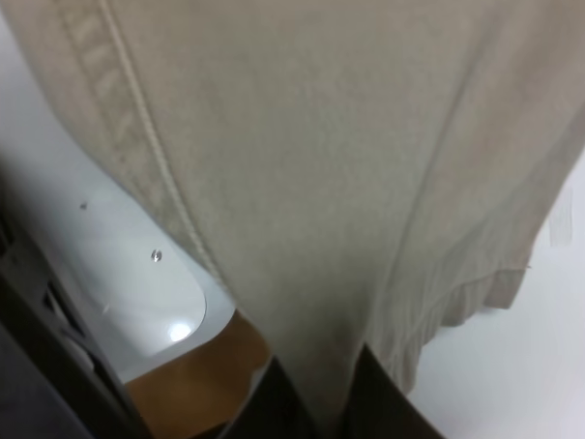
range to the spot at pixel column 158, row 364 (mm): 517
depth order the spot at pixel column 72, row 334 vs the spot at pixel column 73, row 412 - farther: spot at pixel column 72, row 334
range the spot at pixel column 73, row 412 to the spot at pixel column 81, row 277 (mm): 183
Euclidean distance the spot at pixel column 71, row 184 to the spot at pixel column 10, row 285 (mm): 130
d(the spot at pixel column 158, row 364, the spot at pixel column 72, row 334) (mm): 156
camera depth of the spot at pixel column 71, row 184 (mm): 458
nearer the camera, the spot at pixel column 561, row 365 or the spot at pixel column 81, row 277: spot at pixel column 561, row 365
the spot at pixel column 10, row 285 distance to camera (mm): 347
